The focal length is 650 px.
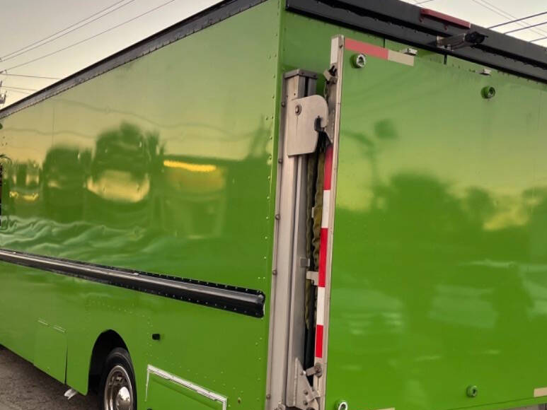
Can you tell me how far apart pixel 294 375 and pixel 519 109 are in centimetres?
219

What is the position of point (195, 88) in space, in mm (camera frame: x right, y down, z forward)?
(-500, -748, 4183)

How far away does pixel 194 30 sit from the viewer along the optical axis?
4304 mm

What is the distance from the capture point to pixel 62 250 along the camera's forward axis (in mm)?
6050

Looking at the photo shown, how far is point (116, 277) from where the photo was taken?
496 cm

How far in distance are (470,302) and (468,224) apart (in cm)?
47

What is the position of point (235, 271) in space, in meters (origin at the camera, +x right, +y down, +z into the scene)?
(-0.21, 0.38, 3.65)

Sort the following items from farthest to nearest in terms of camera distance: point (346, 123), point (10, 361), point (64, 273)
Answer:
point (10, 361) → point (64, 273) → point (346, 123)

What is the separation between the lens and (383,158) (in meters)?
3.48

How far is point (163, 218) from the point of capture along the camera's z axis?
439cm

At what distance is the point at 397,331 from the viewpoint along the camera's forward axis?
139 inches

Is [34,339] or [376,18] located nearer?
[376,18]

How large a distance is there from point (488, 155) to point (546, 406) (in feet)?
6.06

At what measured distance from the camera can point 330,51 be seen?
3.66 m

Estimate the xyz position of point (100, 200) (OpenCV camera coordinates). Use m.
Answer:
(-1.43, -0.04, 5.31)

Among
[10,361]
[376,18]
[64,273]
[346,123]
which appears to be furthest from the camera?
[10,361]

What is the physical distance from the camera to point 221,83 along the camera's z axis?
3.93m

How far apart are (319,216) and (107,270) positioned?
7.67ft

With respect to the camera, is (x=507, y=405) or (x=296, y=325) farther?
(x=507, y=405)

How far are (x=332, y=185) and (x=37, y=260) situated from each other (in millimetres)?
4367

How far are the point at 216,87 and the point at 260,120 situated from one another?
1.79 ft

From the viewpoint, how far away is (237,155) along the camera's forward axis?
3.73m
